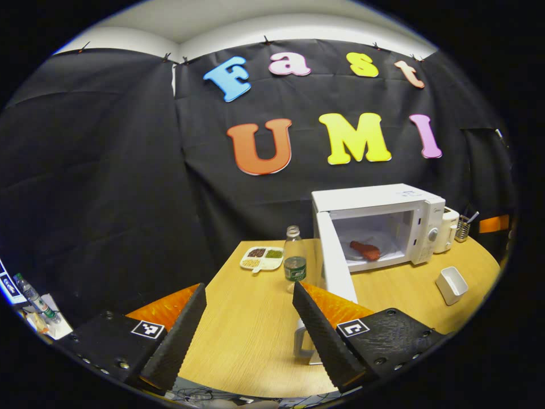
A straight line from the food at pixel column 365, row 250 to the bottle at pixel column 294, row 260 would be 243 mm long.
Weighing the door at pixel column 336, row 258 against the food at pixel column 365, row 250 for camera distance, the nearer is the door.
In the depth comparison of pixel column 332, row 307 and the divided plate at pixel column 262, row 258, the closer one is pixel column 332, row 307.
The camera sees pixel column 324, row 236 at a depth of 293 mm.
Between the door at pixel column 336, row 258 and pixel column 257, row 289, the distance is 330 mm.
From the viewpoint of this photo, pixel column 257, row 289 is 458 mm away.
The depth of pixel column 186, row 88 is 699 mm.
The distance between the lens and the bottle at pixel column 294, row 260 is 405 mm.
